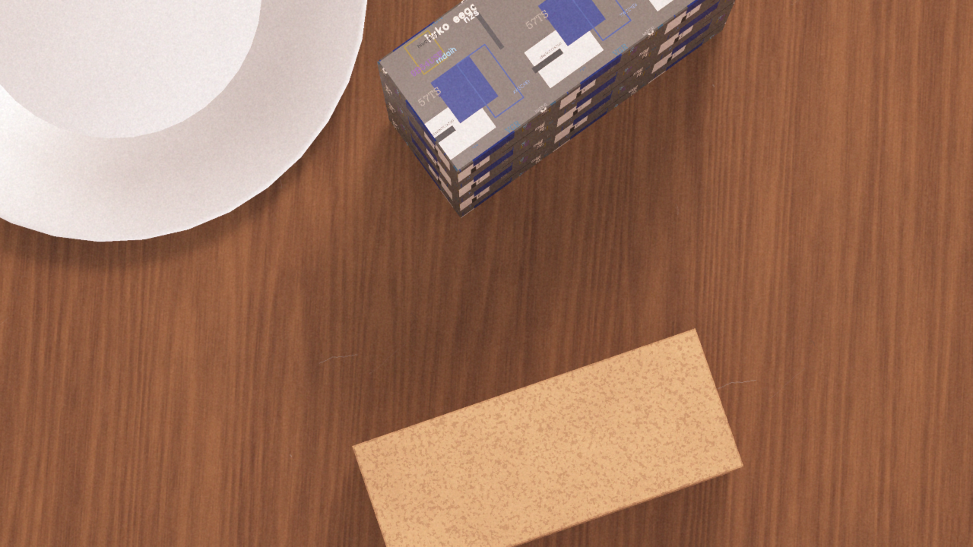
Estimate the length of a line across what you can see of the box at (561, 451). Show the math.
Actual size ≈ 18.0 cm
Edge pixels: (376, 515), (719, 398)
Apparent size = √((719 - 376)² + (515 - 398)²) = 362 px
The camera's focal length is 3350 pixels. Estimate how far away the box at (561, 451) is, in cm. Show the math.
Distance from the camera = focal length × actual size / apparent size = 3350 × 18.0 / 362 = 166.6 cm
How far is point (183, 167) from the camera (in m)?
1.760
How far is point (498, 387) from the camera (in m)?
1.761
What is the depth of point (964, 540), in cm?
175.4
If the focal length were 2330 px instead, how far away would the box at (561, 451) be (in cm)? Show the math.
Distance from the camera = focal length × actual size / apparent size = 2330 × 18.0 / 362 = 115.9 cm
